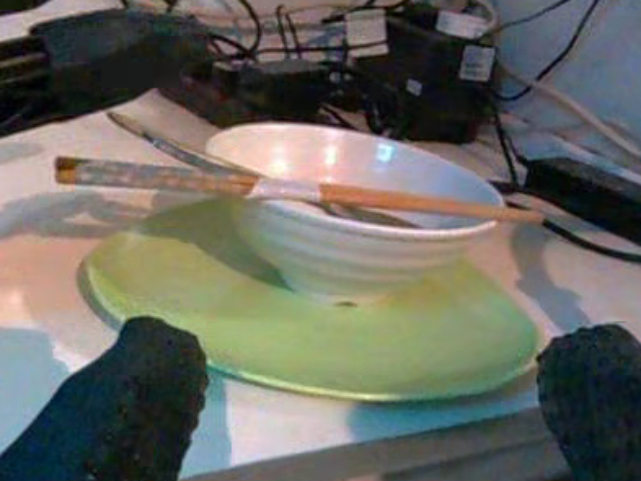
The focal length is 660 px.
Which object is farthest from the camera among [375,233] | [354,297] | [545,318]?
[545,318]

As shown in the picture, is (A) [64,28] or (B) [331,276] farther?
(B) [331,276]

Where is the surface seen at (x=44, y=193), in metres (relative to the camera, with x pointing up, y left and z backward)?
(0.031, 0.185, -0.446)

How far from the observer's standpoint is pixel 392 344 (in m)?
0.315

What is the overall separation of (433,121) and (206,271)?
1.365 feet

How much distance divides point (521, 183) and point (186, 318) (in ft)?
1.345

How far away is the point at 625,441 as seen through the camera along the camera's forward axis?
8.0cm

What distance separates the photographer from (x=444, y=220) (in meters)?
0.327

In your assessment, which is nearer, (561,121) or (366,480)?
(366,480)

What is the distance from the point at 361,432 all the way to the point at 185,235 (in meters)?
0.170

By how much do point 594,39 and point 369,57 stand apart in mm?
228

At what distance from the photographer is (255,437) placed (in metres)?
0.255

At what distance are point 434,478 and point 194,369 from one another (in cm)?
17.6

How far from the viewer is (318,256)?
0.299 meters

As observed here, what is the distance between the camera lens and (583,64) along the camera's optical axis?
2.054ft

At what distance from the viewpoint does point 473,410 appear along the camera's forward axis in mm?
291

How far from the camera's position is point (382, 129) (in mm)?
686

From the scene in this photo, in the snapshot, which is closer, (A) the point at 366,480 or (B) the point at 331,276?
(A) the point at 366,480

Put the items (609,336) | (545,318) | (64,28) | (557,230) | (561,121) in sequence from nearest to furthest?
1. (609,336)
2. (64,28)
3. (545,318)
4. (557,230)
5. (561,121)

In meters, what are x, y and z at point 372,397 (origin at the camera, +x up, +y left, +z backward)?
(-0.065, -0.022, -0.266)

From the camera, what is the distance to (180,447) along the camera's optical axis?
0.298 feet

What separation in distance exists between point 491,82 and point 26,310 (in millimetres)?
549

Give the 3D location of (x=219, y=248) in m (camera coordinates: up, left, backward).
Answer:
(-0.005, 0.058, -0.377)
